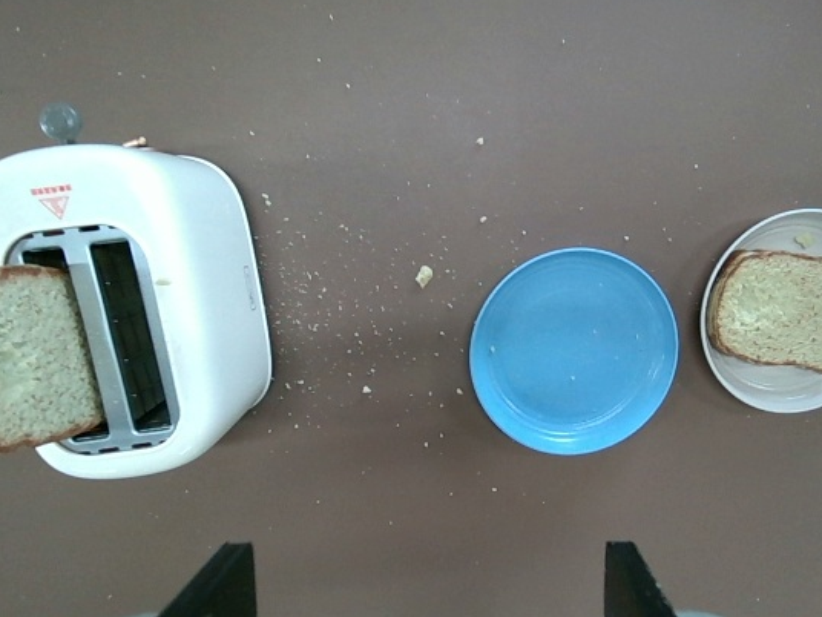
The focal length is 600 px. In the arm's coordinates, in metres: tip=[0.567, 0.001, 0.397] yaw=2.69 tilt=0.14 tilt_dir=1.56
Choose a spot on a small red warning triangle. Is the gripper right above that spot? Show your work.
Small red warning triangle: at (54, 201)
Spot straight below the gripper: (432, 303)
Offset right in the picture ≈ -0.230 m
Offset up in the picture ≈ 0.101 m
Picture right, in the arm's axes = (cos(yaw), sin(yaw)) = (cos(2.69), sin(2.69)) = (-0.900, 0.436)
Picture up, in the arm's axes = (-sin(yaw), cos(yaw)) = (-0.436, -0.900)
Move = offset right * picture right + offset up * picture up = -0.230 * (-0.900, 0.436) + 0.101 * (-0.436, -0.900) = (0.163, -0.191) m
Goal = tip + move = (0.567, 0.001) + (0.163, -0.191) = (0.730, -0.190) m
Length of the move = sqrt(0.163^2 + (-0.191)^2) = 0.251 m
Lined up (within 0.02 m)? 0.251 >= 0.02, so no
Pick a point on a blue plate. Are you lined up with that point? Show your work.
Blue plate: at (575, 338)
Spot straight below the gripper: (432, 303)
Offset right in the picture ≈ 0.136 m
Offset up in the picture ≈ -0.036 m
Picture right, in the arm's axes = (cos(yaw), sin(yaw)) = (cos(2.69), sin(2.69)) = (-0.900, 0.436)
Picture up, in the arm's axes = (-sin(yaw), cos(yaw)) = (-0.436, -0.900)
Move = offset right * picture right + offset up * picture up = 0.136 * (-0.900, 0.436) + (-0.036) * (-0.436, -0.900) = (-0.107, 0.092) m
Goal = tip + move = (0.567, 0.001) + (-0.107, 0.092) = (0.460, 0.093) m
Length of the move = sqrt((-0.107)^2 + 0.092^2) = 0.141 m
Lined up (within 0.02 m)? 0.141 >= 0.02, so no
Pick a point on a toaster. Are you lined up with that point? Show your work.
Toaster: at (146, 227)
Spot straight below the gripper: (432, 303)
Offset right in the picture ≈ -0.177 m
Offset up in the picture ≈ 0.083 m
Picture right, in the arm's axes = (cos(yaw), sin(yaw)) = (cos(2.69), sin(2.69)) = (-0.900, 0.436)
Picture up, in the arm's axes = (-sin(yaw), cos(yaw)) = (-0.436, -0.900)
Move = offset right * picture right + offset up * picture up = -0.177 * (-0.900, 0.436) + 0.083 * (-0.436, -0.900) = (0.123, -0.152) m
Goal = tip + move = (0.567, 0.001) + (0.123, -0.152) = (0.690, -0.151) m
Length of the move = sqrt(0.123^2 + (-0.152)^2) = 0.196 m
Lined up (within 0.02 m)? 0.196 >= 0.02, so no
